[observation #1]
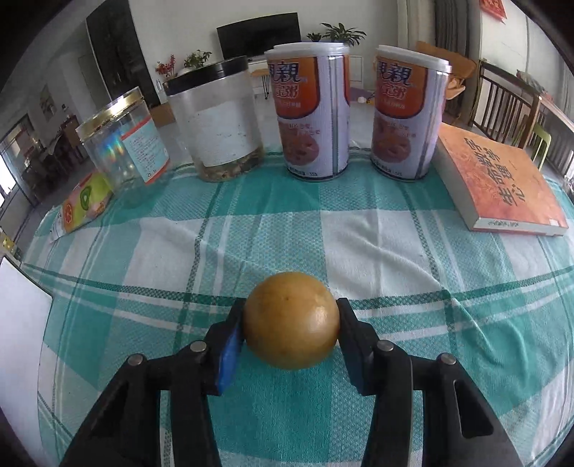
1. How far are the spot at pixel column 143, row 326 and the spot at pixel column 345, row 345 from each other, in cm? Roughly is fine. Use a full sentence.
Measured point to point, the spot at pixel column 143, row 326 and the spot at pixel column 345, row 345 are 14 centimetres apart.
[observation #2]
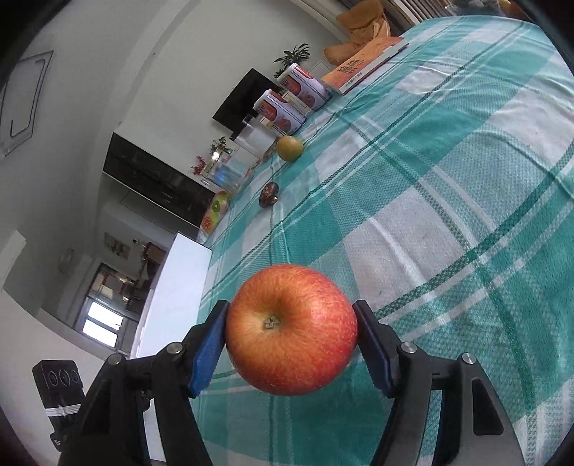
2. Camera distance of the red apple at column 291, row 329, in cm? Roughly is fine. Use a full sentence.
The camera is separated from the red apple at column 291, row 329 by 8 centimetres.
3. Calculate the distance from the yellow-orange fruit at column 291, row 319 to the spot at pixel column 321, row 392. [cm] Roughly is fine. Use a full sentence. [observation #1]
The yellow-orange fruit at column 291, row 319 and the spot at pixel column 321, row 392 sit about 5 centimetres from each other.
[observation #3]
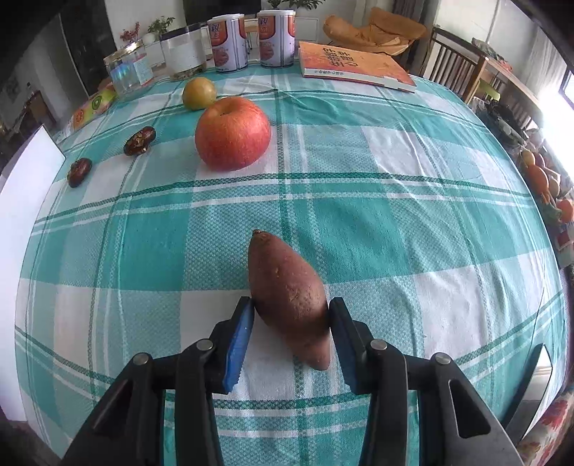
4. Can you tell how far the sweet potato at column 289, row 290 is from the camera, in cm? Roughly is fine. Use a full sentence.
Relative to the camera, the sweet potato at column 289, row 290 sits at a depth of 11 centimetres.
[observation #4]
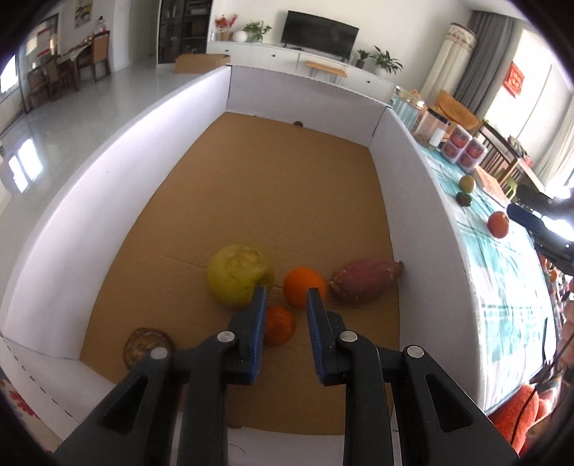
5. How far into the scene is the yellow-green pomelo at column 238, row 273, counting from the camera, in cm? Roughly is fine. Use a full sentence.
The depth of the yellow-green pomelo at column 238, row 273 is 14 centimetres.
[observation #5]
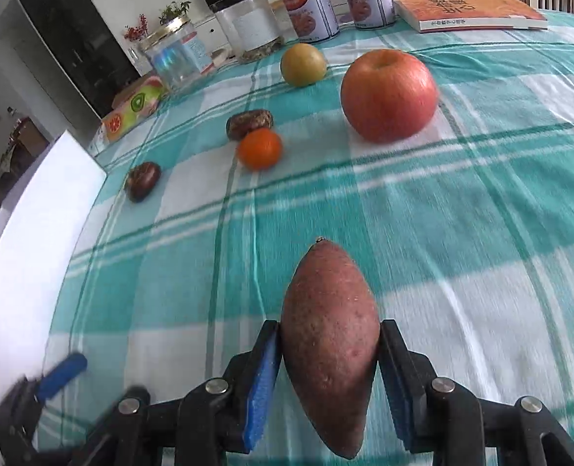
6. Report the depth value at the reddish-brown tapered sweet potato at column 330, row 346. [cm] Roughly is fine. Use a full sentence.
The reddish-brown tapered sweet potato at column 330, row 346 lies at roughly 9 centimetres from the camera.
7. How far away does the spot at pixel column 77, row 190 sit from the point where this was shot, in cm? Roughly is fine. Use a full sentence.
The camera sees the spot at pixel column 77, row 190 at a depth of 33 centimetres.
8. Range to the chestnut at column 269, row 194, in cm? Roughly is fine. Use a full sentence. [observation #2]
From where the picture was taken, the chestnut at column 269, row 194 is about 33 centimetres away.
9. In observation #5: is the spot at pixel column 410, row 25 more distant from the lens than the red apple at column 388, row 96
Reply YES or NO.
YES.
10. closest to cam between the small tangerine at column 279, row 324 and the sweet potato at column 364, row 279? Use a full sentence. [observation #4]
Between the small tangerine at column 279, row 324 and the sweet potato at column 364, row 279, the one more in the foreground is the small tangerine.
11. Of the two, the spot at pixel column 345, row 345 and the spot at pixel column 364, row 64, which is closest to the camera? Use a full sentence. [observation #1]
Between the spot at pixel column 345, row 345 and the spot at pixel column 364, row 64, the lens is nearest to the spot at pixel column 345, row 345.
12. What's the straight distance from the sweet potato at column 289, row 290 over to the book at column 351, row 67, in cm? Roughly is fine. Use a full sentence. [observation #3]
A straight line from the sweet potato at column 289, row 290 to the book at column 351, row 67 would be 38 centimetres long.
